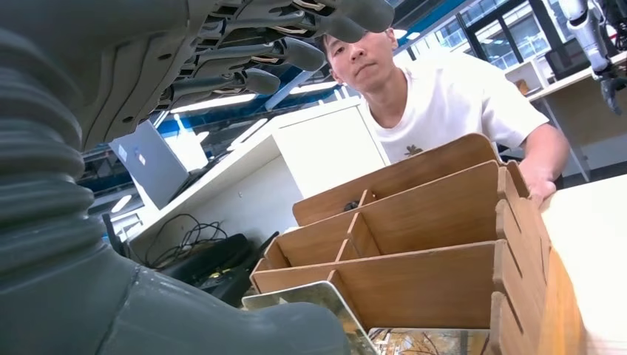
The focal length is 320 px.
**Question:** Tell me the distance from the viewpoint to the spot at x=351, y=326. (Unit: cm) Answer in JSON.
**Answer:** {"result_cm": 8.6}

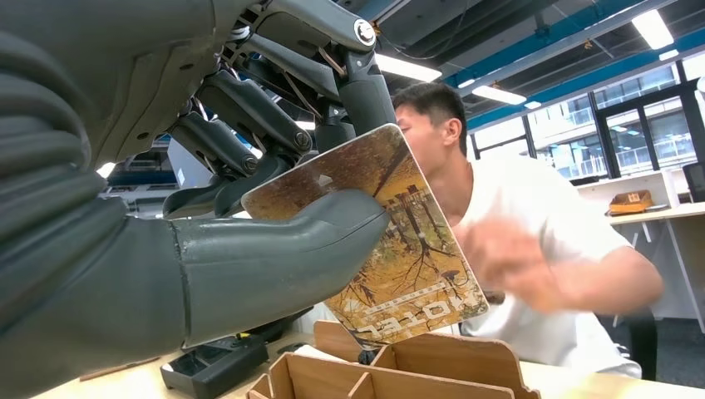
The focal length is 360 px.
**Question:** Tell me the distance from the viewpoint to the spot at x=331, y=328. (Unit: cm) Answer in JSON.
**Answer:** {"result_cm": 28.4}

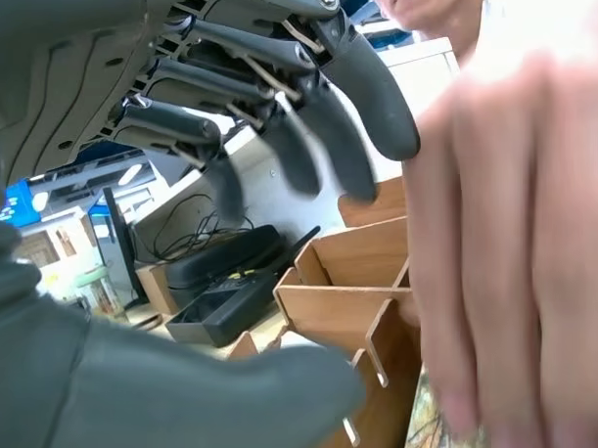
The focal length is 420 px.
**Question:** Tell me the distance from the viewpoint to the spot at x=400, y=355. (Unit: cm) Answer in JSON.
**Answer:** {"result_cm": 15.7}

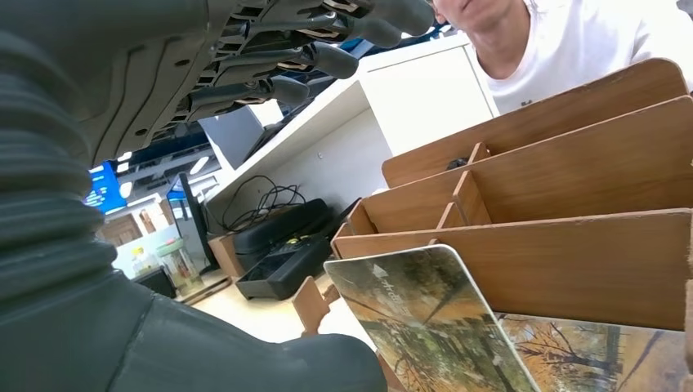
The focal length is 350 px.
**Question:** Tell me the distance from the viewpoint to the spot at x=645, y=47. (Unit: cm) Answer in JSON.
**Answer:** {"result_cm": 51.5}

